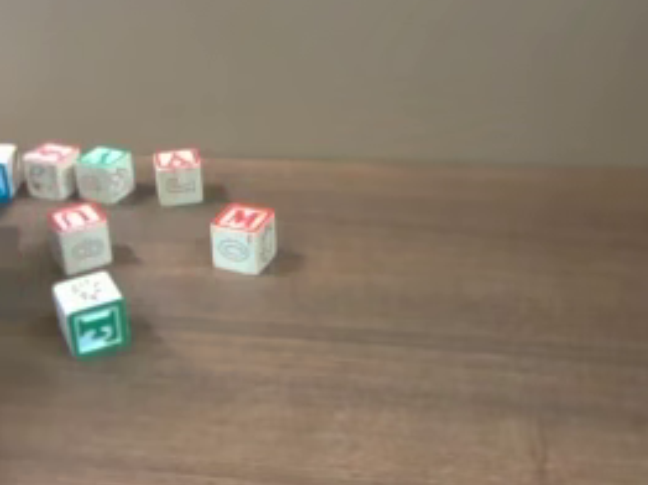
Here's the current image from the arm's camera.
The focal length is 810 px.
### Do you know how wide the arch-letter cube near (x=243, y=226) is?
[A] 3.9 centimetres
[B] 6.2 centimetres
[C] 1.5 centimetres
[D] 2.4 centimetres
A

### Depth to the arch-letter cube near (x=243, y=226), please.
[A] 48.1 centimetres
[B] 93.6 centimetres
A

